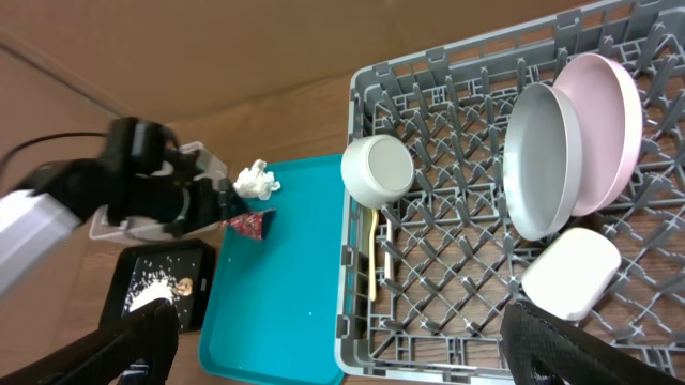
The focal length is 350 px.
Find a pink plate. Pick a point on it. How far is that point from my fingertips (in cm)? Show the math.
Where the fingertips would meet: at (338, 318), depth: about 9.5 cm
Pink plate: at (595, 81), depth: about 38.2 cm
Forward = object depth - fingertip depth = 38.2 - 9.5 = 28.7 cm
Right of the fingertips: about 28.5 cm
Down from the fingertips: about -15.6 cm
Distance = sqrt(forward^2 + right^2 + down^2) = sqrt(28.7^2 + 28.5^2 + (-15.6)^2) = 43.4 cm
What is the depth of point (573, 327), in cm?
7.3
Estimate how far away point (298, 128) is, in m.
0.78
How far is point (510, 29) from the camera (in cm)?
52.7
